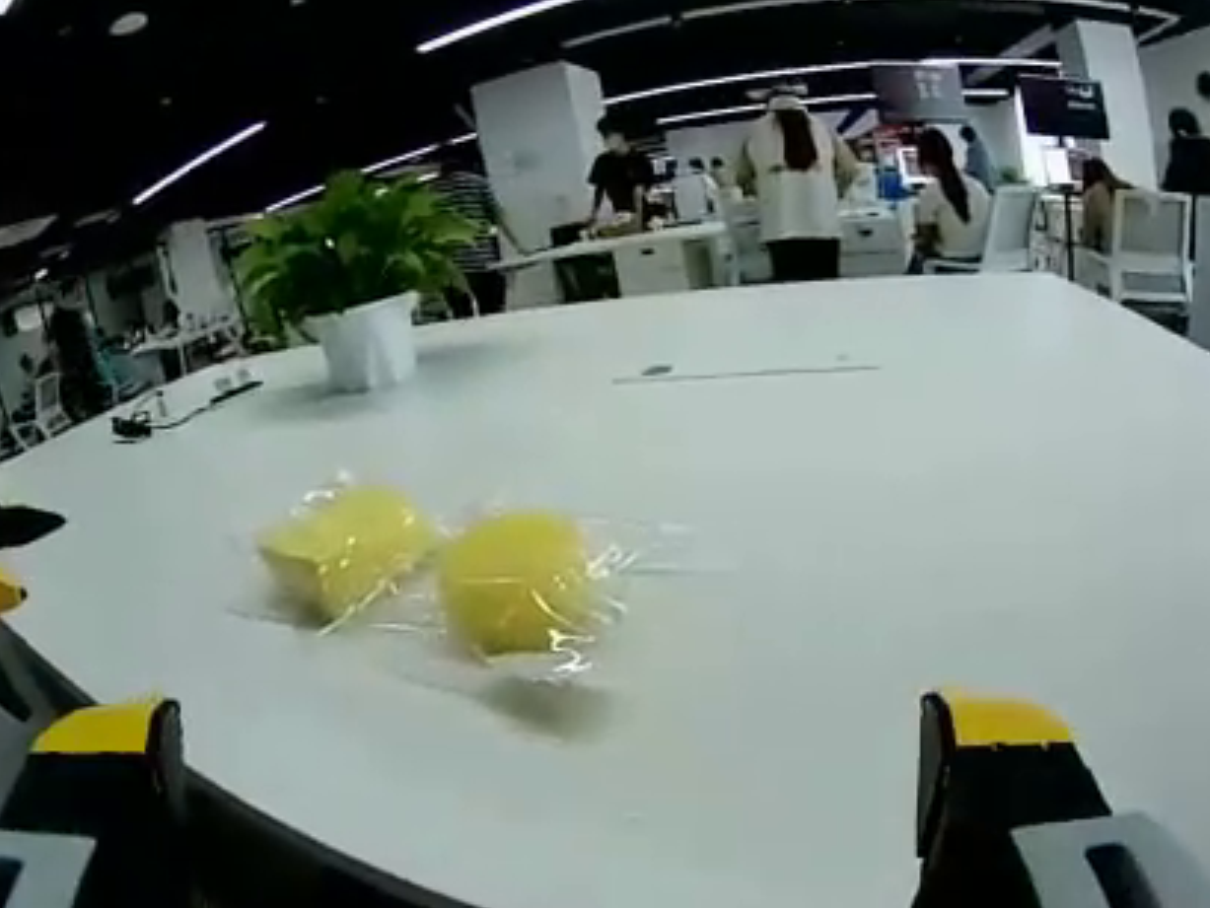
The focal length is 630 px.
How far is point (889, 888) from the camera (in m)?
0.131
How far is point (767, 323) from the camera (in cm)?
82.9
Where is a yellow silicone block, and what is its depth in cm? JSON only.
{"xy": [519, 590], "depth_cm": 27.9}
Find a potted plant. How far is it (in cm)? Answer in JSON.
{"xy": [347, 264], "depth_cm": 81.9}
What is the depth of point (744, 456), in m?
0.445
